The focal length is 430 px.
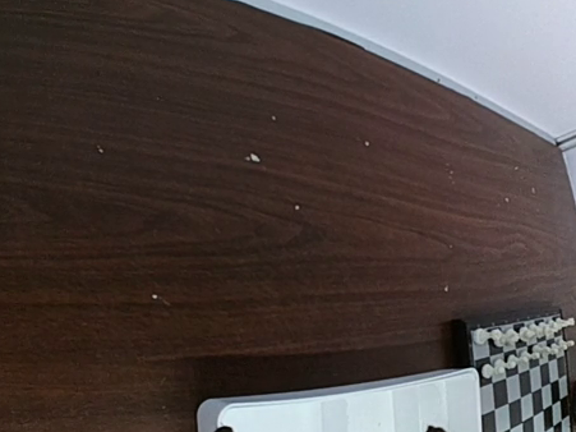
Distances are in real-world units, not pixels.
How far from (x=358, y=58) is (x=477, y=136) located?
230mm

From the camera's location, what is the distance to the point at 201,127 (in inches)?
13.31

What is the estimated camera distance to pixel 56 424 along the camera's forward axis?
0.219 meters

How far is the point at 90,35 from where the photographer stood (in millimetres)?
304

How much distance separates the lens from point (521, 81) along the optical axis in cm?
60.9

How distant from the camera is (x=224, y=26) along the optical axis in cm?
38.0

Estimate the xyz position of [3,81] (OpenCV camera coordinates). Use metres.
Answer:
(-0.208, -0.097, 0.256)

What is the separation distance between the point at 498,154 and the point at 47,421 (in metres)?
0.653

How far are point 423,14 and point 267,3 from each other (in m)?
0.192

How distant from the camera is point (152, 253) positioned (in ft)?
0.947

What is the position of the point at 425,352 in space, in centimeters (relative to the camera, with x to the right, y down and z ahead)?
(13.7, 13.6, 40.0)

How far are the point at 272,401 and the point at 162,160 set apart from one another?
0.188 m

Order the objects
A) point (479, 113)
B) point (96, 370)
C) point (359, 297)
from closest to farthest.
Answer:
1. point (96, 370)
2. point (359, 297)
3. point (479, 113)

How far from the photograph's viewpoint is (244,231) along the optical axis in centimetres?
33.2

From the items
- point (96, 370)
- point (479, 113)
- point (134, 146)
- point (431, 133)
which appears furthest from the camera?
point (479, 113)

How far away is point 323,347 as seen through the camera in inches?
13.38

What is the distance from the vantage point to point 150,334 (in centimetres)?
27.1

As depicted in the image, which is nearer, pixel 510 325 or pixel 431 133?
pixel 510 325

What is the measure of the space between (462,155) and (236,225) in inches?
13.99

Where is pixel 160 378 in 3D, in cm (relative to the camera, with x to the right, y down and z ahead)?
(-8.7, 10.7, 26.5)

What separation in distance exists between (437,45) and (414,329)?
0.376 metres

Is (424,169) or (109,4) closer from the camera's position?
(109,4)
